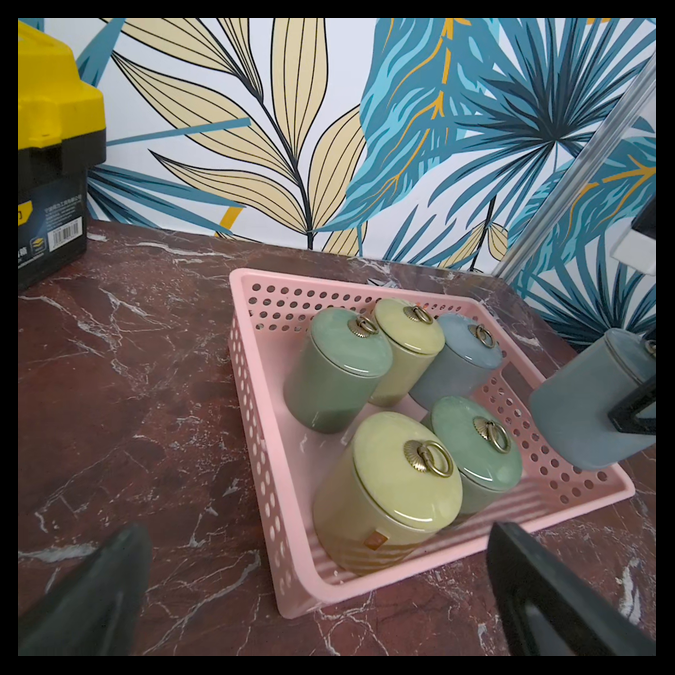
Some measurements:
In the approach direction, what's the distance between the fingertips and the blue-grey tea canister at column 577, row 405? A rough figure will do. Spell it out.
Seventeen centimetres.
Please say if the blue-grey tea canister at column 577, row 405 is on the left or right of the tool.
Right.
